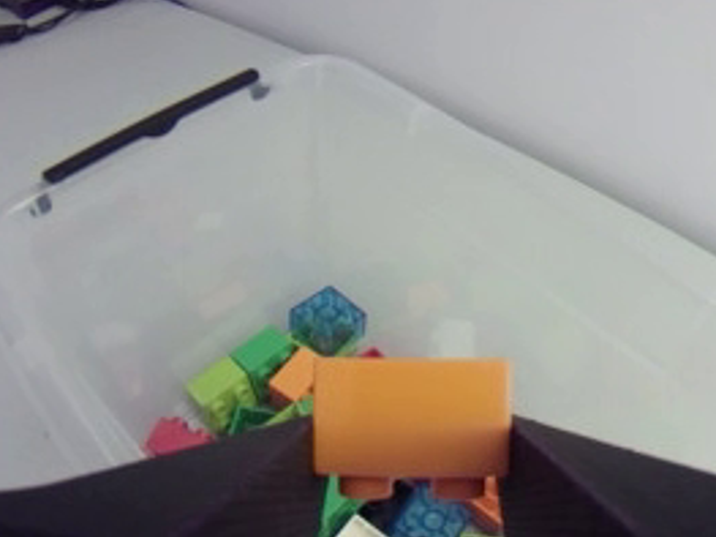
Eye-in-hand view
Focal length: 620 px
> The orange brick at [409, 418] wider than 4 cm? (Y/N)
N.
> From the orange brick at [409, 418], is the container at [319, 183] down or up in the frame?
Up.
> Which way, closer to the camera or farther from it, must the container at [319, 183] be carried to arrive at the orange brick at [409, 418]?
Closer.
